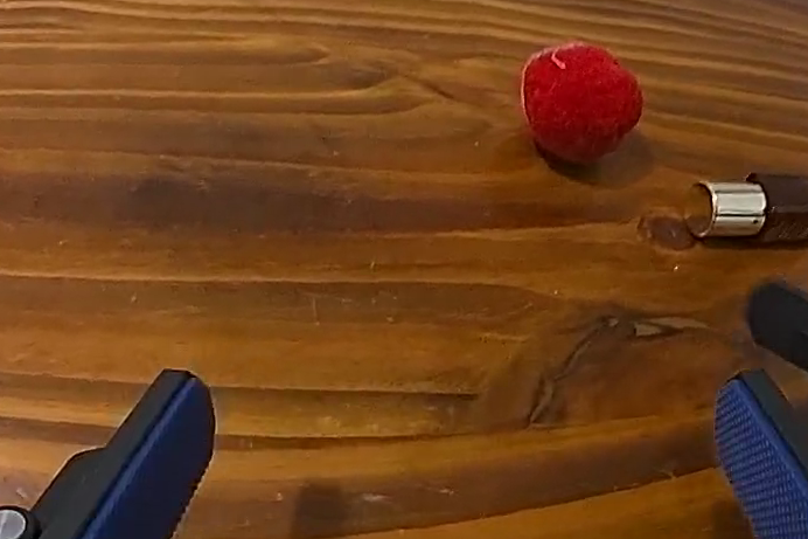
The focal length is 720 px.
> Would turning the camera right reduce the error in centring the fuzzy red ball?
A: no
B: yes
B
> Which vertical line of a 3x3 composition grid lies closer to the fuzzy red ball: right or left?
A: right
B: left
A
